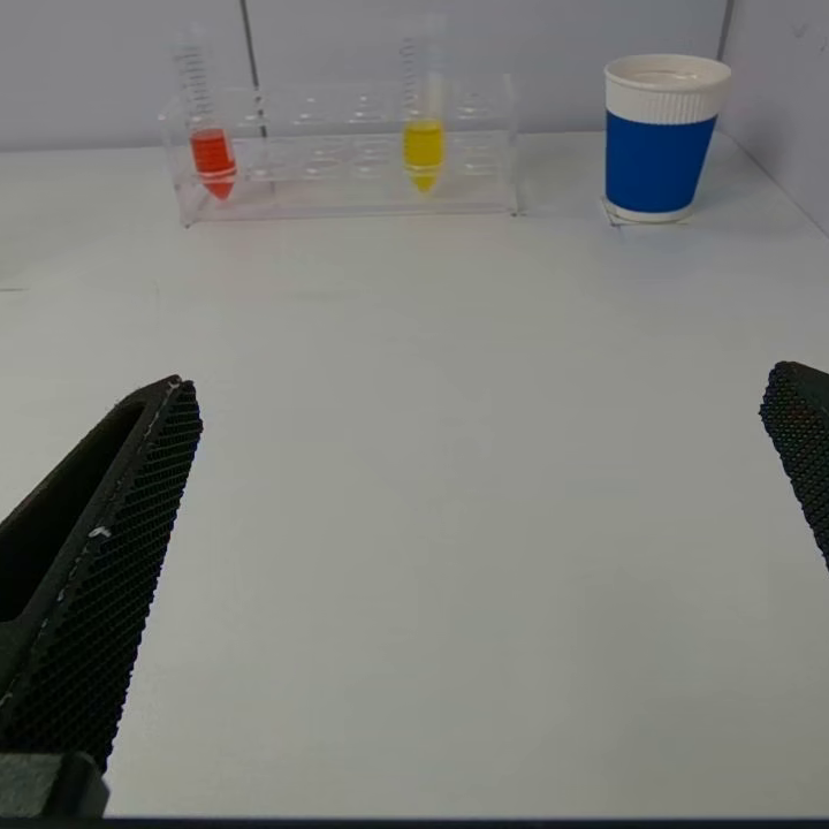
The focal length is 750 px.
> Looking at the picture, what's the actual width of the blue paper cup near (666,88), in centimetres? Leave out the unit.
6.3
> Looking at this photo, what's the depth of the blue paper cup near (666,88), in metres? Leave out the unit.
0.440
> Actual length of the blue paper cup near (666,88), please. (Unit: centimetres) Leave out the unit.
10.7
